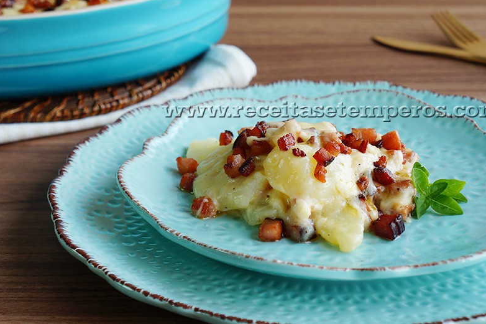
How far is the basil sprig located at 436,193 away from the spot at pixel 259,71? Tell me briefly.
About 273 mm, straight-line.
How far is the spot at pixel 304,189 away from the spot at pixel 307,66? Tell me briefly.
About 270 mm, straight-line.
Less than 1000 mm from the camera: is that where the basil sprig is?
Yes.
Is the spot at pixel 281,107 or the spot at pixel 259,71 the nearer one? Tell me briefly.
The spot at pixel 281,107 is closer.
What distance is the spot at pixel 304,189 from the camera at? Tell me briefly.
About 555 mm from the camera.
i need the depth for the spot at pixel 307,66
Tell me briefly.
Estimated at 815 mm.
